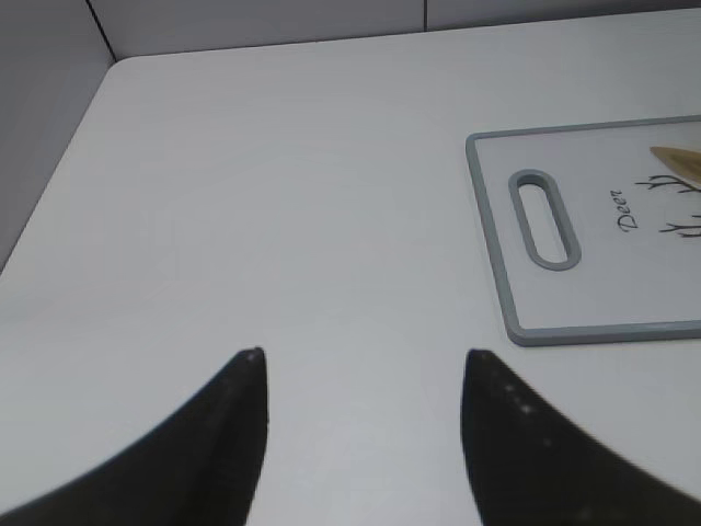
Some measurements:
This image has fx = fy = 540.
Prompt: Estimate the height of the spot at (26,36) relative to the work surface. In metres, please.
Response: 0.106 m

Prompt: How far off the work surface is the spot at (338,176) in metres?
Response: 0.000 m

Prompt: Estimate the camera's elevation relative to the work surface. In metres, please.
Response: 0.346 m

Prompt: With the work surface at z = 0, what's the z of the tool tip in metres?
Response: 0.233 m

